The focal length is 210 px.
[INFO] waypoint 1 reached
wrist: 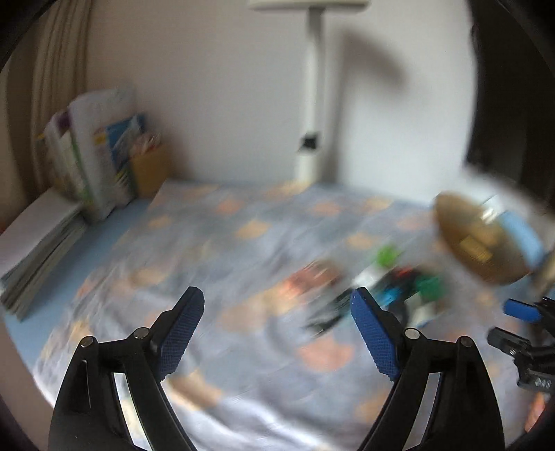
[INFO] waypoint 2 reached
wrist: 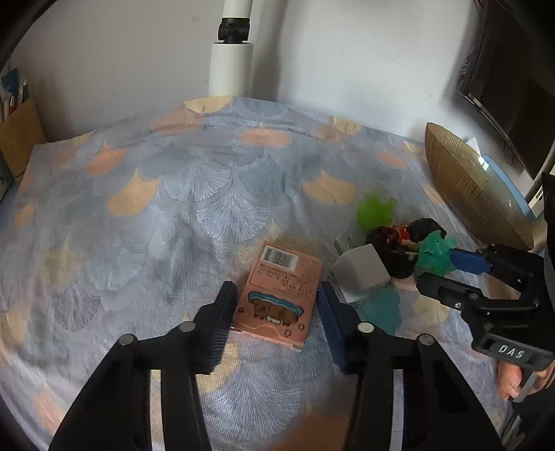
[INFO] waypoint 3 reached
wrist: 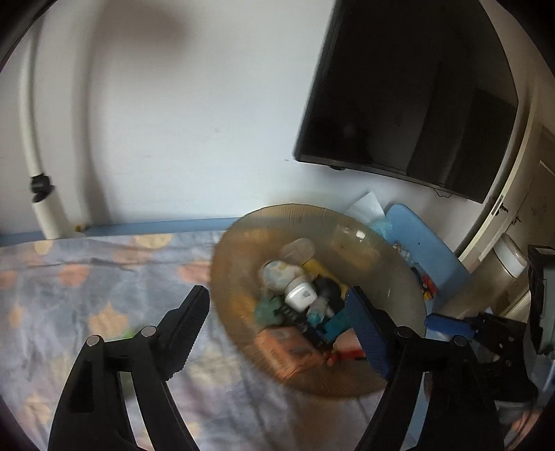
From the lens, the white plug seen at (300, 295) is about 240 millimeters away.
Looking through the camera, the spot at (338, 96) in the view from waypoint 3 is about 186 millimeters away.
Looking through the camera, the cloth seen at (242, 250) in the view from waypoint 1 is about 312 millimeters away.
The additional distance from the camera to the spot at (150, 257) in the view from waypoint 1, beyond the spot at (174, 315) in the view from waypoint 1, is 216 millimeters.
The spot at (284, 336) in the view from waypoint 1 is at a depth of 206 millimeters.
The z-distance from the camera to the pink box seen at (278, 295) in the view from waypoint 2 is 110 millimeters.
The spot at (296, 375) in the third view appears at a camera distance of 156 millimeters.
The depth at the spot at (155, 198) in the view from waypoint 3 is 300 millimeters.
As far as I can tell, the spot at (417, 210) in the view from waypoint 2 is 206 millimeters from the camera.
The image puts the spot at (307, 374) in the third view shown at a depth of 161 millimeters.
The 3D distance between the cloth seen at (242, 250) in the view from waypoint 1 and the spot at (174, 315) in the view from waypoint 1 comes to 233 millimeters.
